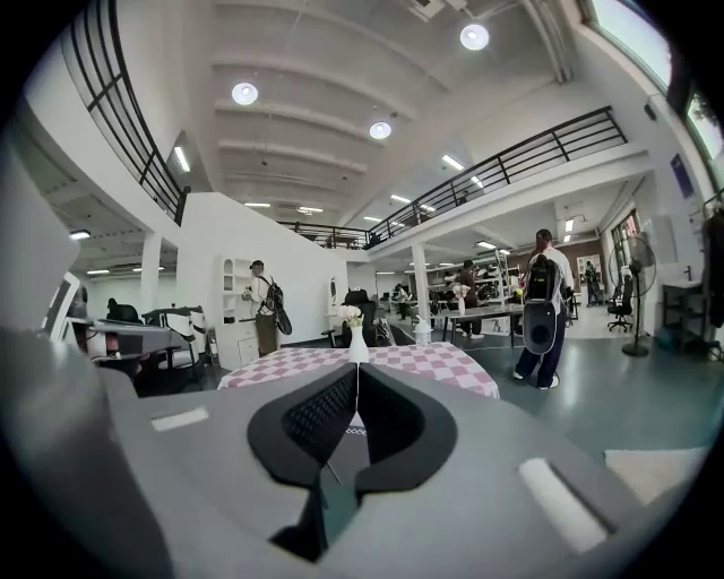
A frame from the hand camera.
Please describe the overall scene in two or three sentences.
A dark gripper occupies the foreground, facing a table covered with a pink and white checkered cloth on which a white vase of flowers stands. Beyond it, people wearing backpacks stand in a large indoor workspace furnished with tables, chairs and shelves. Round lamps hang from the high white ceiling, and black railings line the upper level.
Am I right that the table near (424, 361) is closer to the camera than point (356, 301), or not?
Yes.
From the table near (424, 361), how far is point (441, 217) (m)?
Approximately 3.97 m.
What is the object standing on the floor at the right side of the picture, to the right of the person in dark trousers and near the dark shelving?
A pedestal fan
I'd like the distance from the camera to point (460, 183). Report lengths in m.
Approximately 3.34 m.
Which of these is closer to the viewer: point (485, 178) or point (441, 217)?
Point (485, 178).
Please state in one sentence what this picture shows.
The picture shows a wide-angle view from a gripper-mounted camera of a spacious, white-walled workspace with several people, tables and an upper level with black railings.
